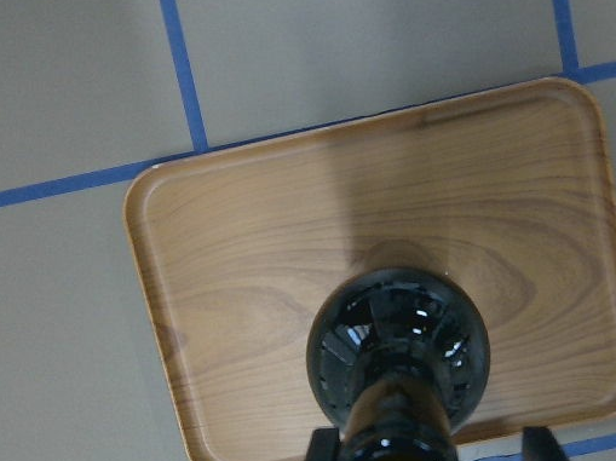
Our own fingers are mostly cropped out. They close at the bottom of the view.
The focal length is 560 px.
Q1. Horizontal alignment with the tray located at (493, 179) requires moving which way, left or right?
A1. right

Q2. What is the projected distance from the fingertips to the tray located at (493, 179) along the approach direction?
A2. approx. 21.0 centimeters

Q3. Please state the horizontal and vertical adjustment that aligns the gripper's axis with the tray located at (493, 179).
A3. right: 5.6 centimeters and up: 8.6 centimeters

